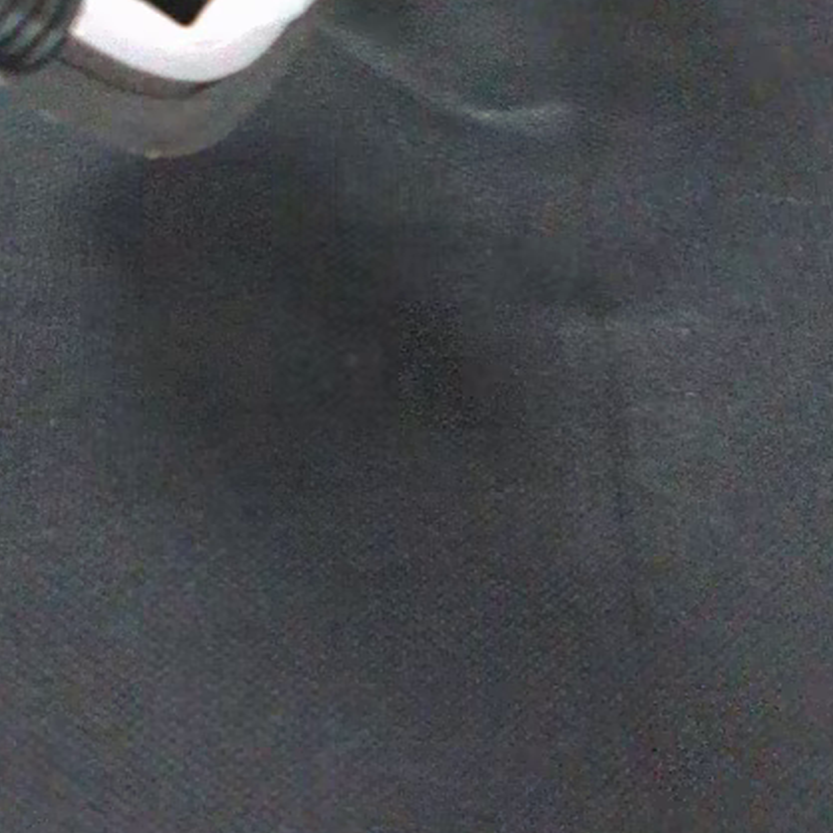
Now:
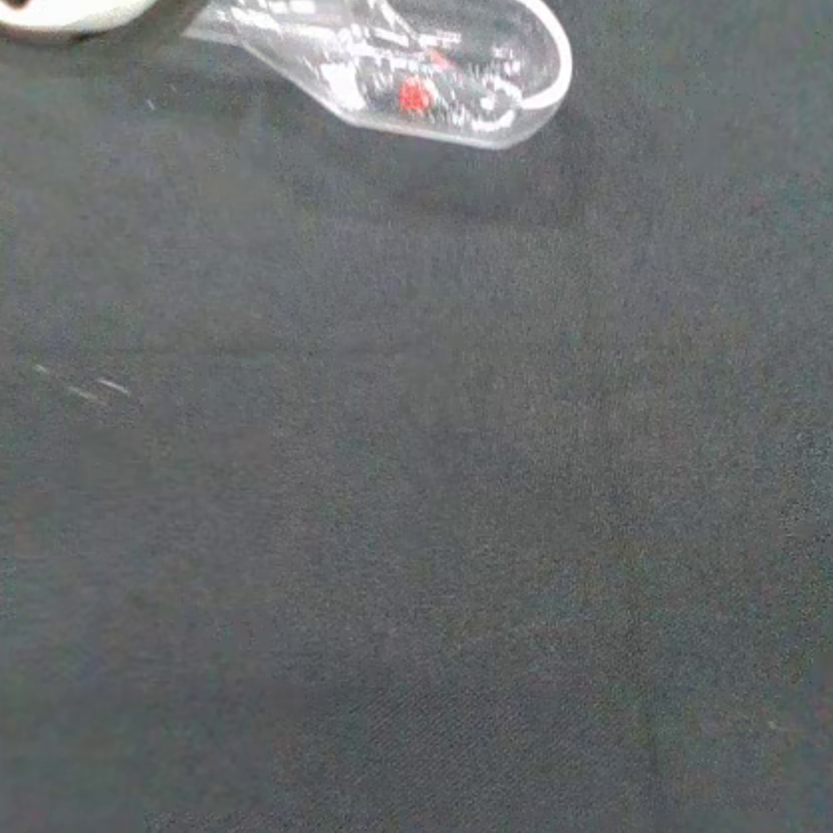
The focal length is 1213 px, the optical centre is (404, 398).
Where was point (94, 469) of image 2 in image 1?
out of view
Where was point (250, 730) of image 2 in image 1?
out of view
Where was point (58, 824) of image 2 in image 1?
out of view
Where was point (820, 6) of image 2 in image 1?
out of view
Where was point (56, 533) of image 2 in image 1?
out of view
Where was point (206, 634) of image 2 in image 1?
out of view
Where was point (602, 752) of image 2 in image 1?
out of view
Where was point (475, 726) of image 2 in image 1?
out of view
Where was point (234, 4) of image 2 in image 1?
out of view
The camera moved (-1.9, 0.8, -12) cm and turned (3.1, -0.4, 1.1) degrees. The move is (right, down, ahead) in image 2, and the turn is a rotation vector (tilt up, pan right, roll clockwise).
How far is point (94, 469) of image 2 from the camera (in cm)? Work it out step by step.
Same point in image 1: out of view, so can't triangulate
Depth by eye ≈ 23.7 cm
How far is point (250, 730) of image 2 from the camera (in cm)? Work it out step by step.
Same point in image 1: out of view, so can't triangulate
Depth by eye ≈ 21.8 cm
